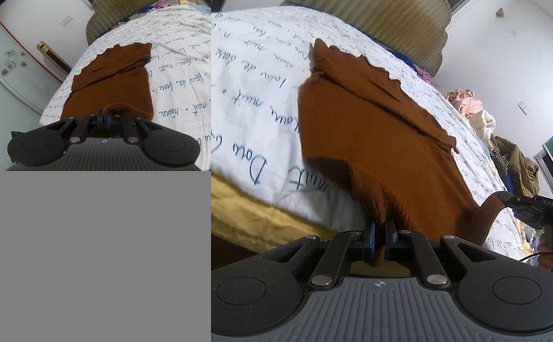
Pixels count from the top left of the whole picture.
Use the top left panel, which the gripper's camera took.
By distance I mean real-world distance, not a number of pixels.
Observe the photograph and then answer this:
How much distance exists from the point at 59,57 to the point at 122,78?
116.4cm

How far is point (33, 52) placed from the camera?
3.919 ft

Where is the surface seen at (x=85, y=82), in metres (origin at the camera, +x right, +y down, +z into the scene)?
(-0.093, -0.029, 0.469)

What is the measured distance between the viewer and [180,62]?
20.5 cm

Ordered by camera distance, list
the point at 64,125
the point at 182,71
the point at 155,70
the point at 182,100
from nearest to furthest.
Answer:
the point at 64,125 → the point at 182,100 → the point at 182,71 → the point at 155,70

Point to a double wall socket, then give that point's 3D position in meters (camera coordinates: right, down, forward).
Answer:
(66,20), at (-0.554, -0.989, 1.104)

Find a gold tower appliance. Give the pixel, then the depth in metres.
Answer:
[52,58], 1.125 metres

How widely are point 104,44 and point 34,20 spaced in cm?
132.4

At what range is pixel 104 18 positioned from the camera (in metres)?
1.169

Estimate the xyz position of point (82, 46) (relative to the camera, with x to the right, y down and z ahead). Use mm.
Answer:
(-341, -630, 1367)

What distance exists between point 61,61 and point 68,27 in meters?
0.542

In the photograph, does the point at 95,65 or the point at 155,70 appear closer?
the point at 155,70

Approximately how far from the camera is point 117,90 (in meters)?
0.299

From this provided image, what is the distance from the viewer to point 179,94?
0.167 meters

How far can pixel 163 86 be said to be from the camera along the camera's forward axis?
0.679ft

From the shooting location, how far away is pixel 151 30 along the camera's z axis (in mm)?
409

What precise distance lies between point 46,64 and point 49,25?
637mm

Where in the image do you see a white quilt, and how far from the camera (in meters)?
[178,73], 0.194 meters

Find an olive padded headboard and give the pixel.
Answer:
[112,17]

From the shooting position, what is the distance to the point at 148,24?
472 mm

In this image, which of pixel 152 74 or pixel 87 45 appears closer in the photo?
pixel 152 74

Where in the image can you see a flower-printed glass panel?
(17, 69)
